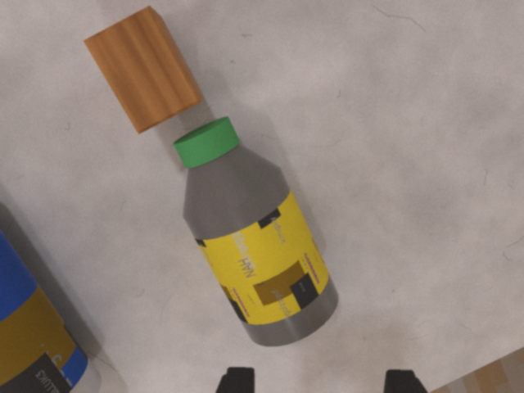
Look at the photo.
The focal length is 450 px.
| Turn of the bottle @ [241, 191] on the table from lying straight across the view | 65 degrees |
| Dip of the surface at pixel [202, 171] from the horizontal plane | 42 degrees |
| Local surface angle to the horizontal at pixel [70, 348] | 89 degrees |
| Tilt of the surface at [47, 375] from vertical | 41 degrees |
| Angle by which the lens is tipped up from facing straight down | 17 degrees |
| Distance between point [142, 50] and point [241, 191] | 0.074 meters |
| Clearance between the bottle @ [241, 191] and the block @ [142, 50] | 0.012 meters |
